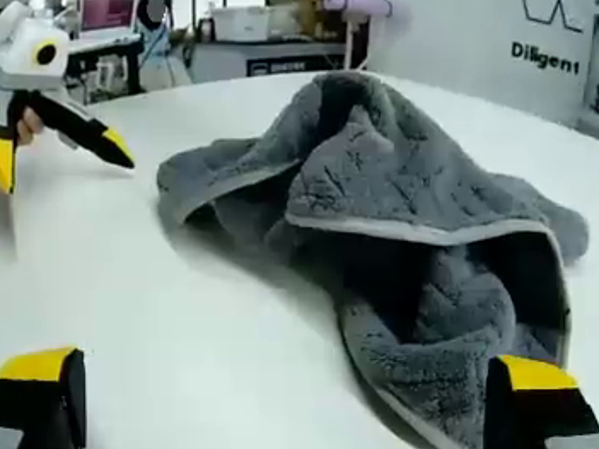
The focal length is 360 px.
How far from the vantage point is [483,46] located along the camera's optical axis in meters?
2.097

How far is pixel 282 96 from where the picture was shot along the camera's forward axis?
683mm

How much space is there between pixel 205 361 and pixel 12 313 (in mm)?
128

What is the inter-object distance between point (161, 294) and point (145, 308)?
0.014 meters

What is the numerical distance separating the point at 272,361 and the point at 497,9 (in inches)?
106.67

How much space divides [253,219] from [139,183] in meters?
0.166

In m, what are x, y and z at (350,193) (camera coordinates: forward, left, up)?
(0.166, -0.024, 0.014)

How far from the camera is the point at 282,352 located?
173 mm

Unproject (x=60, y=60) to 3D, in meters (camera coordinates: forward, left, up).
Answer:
(0.216, 0.186, 0.125)

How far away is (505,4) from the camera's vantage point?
185.0 centimetres

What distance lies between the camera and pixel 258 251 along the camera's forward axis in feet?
0.788

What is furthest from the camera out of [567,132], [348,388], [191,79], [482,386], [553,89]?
[191,79]

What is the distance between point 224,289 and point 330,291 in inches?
2.48

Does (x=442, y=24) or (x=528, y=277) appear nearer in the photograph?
(x=528, y=277)

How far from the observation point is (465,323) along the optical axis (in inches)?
5.83

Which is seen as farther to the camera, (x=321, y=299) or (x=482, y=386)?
(x=321, y=299)

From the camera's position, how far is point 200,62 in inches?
94.59

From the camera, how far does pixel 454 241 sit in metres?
0.157

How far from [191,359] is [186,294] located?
0.049 metres

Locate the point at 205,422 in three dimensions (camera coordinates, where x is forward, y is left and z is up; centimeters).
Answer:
(13.5, 3.8, -8.6)

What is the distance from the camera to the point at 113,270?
21.4 cm

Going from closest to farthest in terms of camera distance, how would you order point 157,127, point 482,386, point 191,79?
1. point 482,386
2. point 157,127
3. point 191,79

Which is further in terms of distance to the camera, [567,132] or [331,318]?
[567,132]
